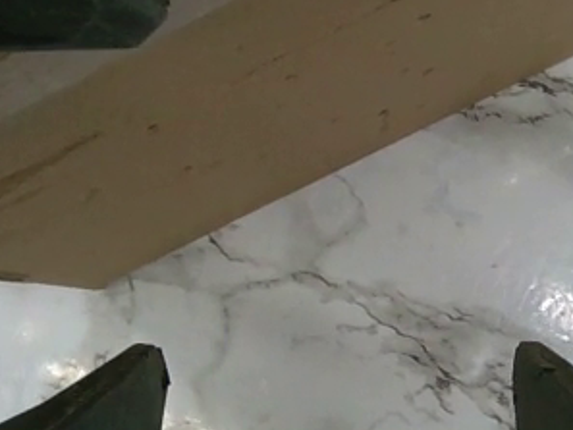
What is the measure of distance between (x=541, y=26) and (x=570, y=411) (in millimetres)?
172

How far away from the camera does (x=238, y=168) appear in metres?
0.26

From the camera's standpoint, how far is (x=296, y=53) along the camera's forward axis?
0.627 ft

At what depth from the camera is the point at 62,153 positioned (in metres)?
0.19

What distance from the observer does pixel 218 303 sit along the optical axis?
309 millimetres

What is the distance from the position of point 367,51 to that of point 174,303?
14.8 centimetres

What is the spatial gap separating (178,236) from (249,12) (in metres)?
0.15

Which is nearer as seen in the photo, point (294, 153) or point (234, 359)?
point (294, 153)

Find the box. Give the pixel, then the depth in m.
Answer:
(325, 47), 0.195 m

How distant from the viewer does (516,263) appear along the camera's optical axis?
0.28 metres

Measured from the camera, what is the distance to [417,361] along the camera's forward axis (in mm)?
287

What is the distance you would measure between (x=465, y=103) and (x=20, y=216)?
0.550 ft

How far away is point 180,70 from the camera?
176 mm

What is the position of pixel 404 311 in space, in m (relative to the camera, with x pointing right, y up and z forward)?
(0.046, -0.038, 0.291)

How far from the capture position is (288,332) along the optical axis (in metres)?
0.30

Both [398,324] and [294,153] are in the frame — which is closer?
[294,153]

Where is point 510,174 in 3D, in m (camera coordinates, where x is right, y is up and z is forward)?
(0.087, 0.016, 0.291)

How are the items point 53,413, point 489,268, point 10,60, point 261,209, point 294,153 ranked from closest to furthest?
point 53,413 → point 10,60 → point 294,153 → point 489,268 → point 261,209
